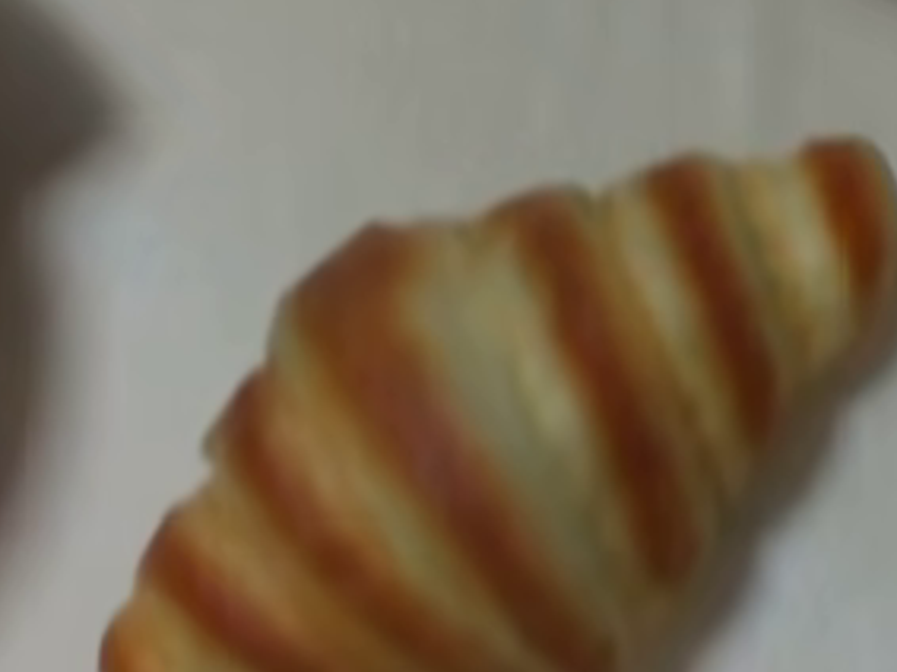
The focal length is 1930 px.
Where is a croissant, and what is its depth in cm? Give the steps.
Location: (530, 445)
Opposite edges: (295, 286), (708, 569)
Apparent size = sqrt((708 - 295)^2 + (569 - 286)^2) = 501 px
Real size ≈ 8.3 cm
Distance = focal length * real size / apparent size = 1930 * 8.3 / 501 = 32.0 cm
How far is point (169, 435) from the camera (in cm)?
34.6
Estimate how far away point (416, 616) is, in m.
0.297
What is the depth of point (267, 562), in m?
0.302
